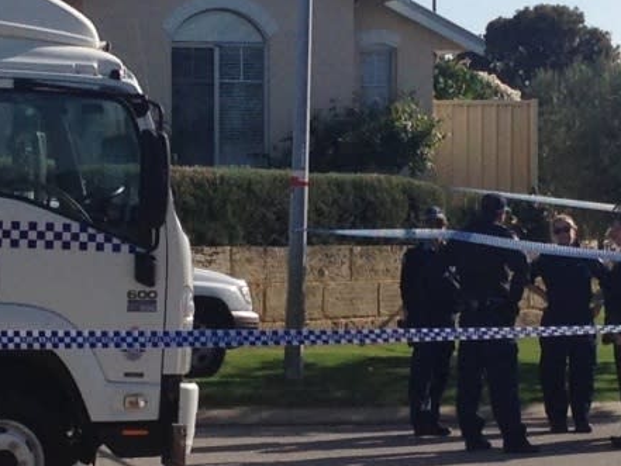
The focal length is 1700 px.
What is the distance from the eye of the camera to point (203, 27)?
24.9 metres

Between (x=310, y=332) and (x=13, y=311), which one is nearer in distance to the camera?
(x=13, y=311)

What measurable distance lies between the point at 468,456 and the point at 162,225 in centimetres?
462

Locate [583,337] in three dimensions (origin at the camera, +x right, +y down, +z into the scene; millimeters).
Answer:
(2333, 891, 14616)

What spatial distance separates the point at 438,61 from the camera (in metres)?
36.2

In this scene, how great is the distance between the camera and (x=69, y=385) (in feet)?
31.1

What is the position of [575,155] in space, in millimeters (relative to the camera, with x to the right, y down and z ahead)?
(4485, -1314, 28980)

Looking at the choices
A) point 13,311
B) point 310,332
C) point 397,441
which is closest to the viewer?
point 13,311

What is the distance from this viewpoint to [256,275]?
824 inches

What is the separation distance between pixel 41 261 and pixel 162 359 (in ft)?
3.01

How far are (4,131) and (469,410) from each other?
5522mm

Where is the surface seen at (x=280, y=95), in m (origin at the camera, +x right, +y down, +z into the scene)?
(-0.44, -2.05, 25.22)

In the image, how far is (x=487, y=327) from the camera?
13.2m

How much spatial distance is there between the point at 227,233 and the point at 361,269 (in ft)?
6.55

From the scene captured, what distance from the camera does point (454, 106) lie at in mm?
27368

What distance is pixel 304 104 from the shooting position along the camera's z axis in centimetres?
1728

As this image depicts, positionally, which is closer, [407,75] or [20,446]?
[20,446]

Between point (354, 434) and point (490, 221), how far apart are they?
245 centimetres

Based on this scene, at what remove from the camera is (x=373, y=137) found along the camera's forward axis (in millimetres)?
24667

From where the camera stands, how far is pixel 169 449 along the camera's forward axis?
31.7ft

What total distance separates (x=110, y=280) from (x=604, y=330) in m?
5.41

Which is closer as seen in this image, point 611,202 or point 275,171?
point 275,171

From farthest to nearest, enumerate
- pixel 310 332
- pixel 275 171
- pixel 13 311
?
pixel 275 171, pixel 310 332, pixel 13 311
